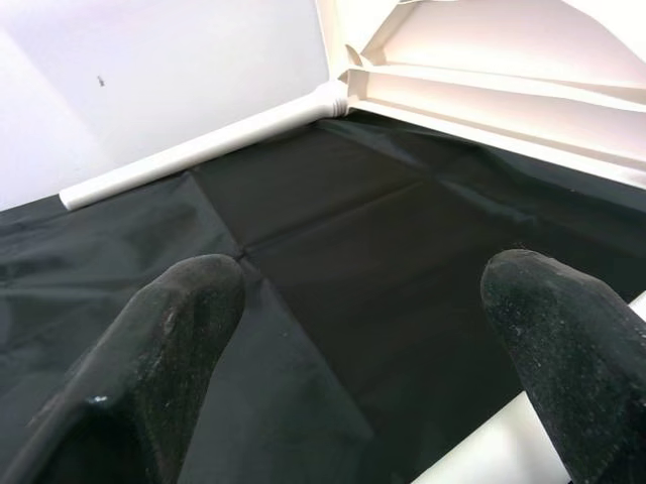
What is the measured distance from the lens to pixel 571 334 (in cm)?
6.9

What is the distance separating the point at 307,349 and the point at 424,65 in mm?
385

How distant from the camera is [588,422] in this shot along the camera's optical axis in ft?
0.22

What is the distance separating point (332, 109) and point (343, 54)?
137 millimetres

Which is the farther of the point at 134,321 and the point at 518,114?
the point at 518,114

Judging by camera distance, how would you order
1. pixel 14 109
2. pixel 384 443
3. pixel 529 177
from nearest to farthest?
pixel 384 443 < pixel 529 177 < pixel 14 109

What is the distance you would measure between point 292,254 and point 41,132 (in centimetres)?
43.3

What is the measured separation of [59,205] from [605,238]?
1.971 ft

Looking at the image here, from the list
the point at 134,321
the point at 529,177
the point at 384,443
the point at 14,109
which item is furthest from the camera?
the point at 14,109

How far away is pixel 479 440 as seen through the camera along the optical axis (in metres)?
0.17

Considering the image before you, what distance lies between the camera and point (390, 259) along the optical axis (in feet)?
0.98

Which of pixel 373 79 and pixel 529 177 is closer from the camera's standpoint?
pixel 529 177

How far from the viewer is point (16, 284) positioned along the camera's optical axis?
37.9 cm

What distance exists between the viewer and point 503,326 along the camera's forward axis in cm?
9.1

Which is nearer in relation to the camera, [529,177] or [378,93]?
[529,177]

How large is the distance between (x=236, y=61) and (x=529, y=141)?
444mm

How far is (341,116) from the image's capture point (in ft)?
1.99

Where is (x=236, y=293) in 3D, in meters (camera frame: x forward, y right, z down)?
(0.095, -0.021, 0.012)

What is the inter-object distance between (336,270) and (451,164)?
196 mm

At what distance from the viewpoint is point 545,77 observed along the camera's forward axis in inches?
13.23

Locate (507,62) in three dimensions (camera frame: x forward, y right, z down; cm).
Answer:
(36.9, 16.3, -16.4)

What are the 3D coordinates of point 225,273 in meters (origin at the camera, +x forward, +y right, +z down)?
(0.090, -0.023, 0.007)

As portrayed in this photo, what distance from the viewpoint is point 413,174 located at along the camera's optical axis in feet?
1.35
